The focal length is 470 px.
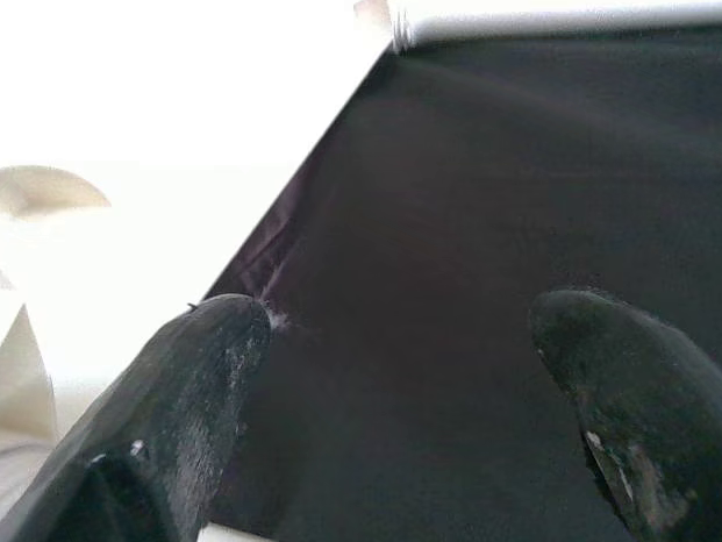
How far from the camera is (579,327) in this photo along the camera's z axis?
8.5 cm

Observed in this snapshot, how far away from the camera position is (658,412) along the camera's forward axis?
0.065 m

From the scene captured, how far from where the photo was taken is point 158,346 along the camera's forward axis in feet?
0.235

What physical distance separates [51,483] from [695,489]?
0.256 feet

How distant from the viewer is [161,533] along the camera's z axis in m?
0.061

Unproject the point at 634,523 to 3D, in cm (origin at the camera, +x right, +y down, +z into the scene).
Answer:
(3.9, 3.6, 6.8)

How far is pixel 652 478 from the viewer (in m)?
0.065

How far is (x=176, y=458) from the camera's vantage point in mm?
63

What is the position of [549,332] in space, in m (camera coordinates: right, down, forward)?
(0.038, 0.012, 0.094)

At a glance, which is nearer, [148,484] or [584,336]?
[148,484]

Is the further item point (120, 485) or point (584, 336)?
point (584, 336)

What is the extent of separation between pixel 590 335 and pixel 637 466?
22mm

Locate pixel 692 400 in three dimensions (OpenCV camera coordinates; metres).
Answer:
(0.044, 0.017, 0.062)

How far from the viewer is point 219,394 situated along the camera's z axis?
74 mm

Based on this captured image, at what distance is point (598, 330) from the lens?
8.0 centimetres

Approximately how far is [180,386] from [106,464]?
0.013 metres

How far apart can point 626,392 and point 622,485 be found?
1.4cm

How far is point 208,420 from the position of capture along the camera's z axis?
7.1 centimetres
